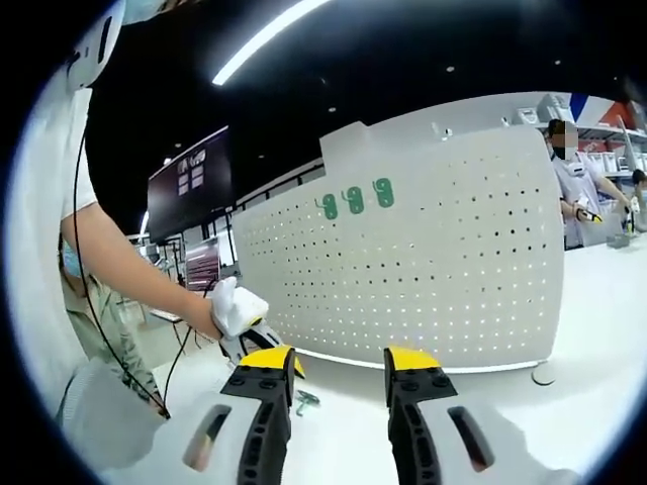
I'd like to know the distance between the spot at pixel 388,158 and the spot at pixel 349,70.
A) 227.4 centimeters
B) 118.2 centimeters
A
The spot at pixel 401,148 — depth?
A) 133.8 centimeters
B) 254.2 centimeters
B
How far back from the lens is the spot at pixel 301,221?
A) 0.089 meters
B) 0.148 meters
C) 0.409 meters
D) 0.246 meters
C
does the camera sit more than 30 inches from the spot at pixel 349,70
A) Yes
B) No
A
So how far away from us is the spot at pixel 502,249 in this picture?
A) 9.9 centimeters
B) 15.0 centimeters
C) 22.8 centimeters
C
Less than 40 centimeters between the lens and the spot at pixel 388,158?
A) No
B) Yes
B
